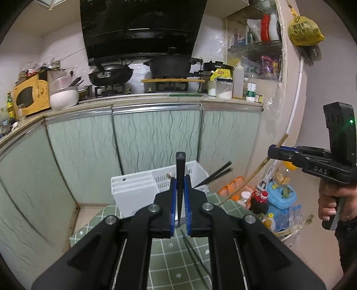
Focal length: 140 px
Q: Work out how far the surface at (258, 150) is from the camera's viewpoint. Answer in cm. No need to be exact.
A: 84cm
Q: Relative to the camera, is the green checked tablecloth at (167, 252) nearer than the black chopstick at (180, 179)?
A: nope
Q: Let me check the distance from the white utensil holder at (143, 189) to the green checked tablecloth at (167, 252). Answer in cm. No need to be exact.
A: 20cm
